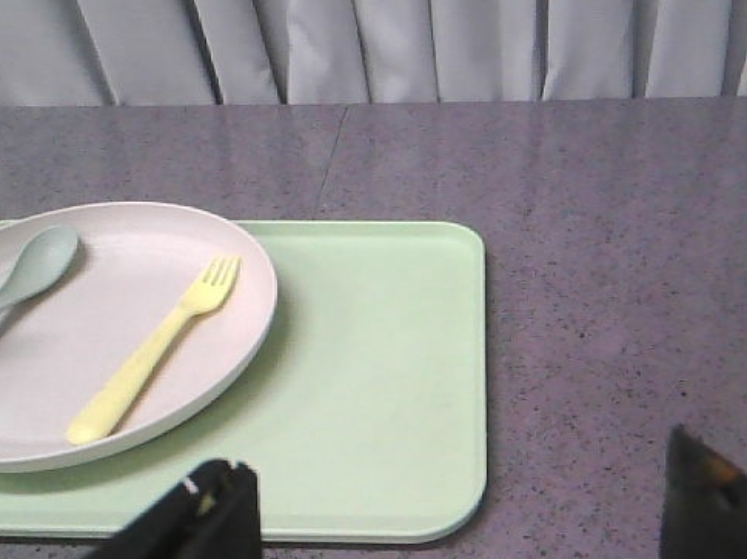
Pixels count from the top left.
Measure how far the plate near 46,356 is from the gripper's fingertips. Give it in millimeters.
Approximately 406 millimeters.
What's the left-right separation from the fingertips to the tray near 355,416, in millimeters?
Best guess: 51 millimeters left.
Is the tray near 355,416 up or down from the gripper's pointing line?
It's down.
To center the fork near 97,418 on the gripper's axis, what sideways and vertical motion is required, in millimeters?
Move 187 millimeters left and 130 millimeters down.
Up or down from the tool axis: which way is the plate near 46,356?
Shift down.
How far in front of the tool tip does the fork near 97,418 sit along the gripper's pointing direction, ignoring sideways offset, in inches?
Still 10.2 inches.
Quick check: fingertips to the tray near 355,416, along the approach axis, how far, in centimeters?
Looks like 26.2 centimeters.
